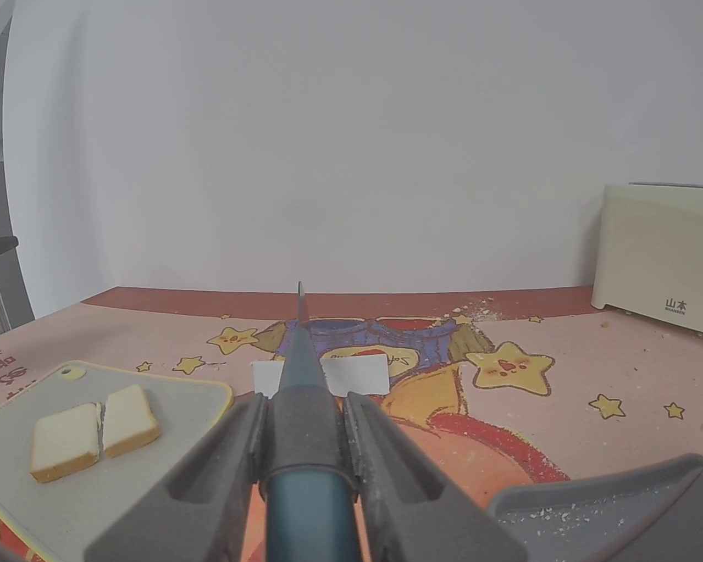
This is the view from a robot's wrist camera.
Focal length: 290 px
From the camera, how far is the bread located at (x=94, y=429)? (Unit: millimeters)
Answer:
162 mm
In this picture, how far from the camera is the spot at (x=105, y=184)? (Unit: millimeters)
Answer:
508 mm
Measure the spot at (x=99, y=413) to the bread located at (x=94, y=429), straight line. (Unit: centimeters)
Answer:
2.5 cm
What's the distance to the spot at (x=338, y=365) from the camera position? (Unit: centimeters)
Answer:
24.1 cm
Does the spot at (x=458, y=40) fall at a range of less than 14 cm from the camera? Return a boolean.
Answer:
False
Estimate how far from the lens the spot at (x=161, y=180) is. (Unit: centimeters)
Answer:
47.5 cm
